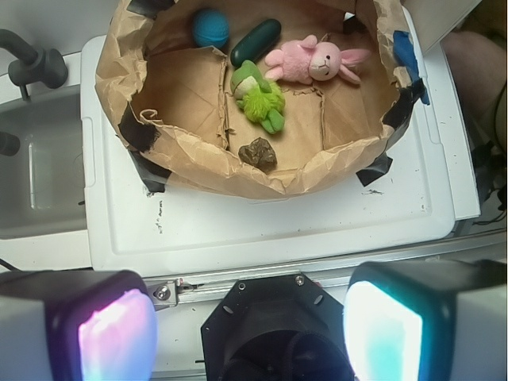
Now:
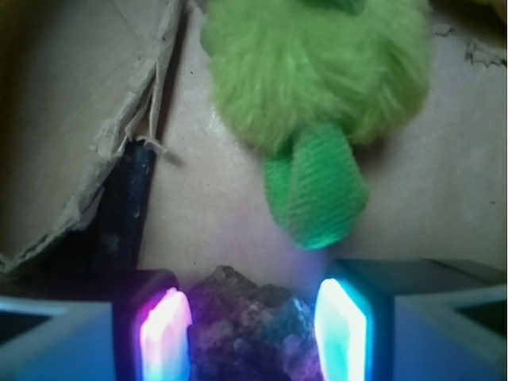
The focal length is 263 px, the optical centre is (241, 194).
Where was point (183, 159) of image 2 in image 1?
[235, 134]
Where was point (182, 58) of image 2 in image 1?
[227, 109]
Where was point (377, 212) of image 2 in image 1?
[284, 133]
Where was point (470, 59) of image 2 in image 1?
[294, 94]
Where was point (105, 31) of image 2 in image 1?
[200, 106]
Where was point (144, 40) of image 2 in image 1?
[214, 106]
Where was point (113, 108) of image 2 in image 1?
[211, 126]
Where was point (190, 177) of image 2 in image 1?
[239, 138]
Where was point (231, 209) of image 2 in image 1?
[251, 142]
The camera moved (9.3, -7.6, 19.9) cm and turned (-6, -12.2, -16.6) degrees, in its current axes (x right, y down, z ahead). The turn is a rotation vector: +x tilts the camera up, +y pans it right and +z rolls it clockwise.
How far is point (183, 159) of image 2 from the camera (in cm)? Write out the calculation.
In image 1: (235, 134)
Lens distortion: small
Corrected for the turn = (235, 134) rotated by (6, 12.2, 16.6) degrees = (314, 112)
Shift in x = 314 − 183 = 131 px
Pixels from centre = 314 − 241 = 73 px
Depth = (focal length × move right − pixels from centre × move ahead) / shift = (263 × 9.3 − 73 × 19.9) / 131 = (2445.9 − 1452.7) / 131 = 993.2 / 131 = 7.6 cm
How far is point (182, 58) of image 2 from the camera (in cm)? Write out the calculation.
In image 1: (227, 109)
Lens distortion: small
Corrected for the turn = (227, 109) rotated by (6, 12.2, 16.6) degrees = (314, 83)
Shift in x = 314 − 182 = 132 px
Pixels from centre = 314 − 241 = 73 px
Depth = (focal length × move right − pixels from centre × move ahead) / shift = (263 × 9.3 − 73 × 19.9) / 132 = (2445.9 − 1452.7) / 132 = 993.2 / 132 = 7.5 cm
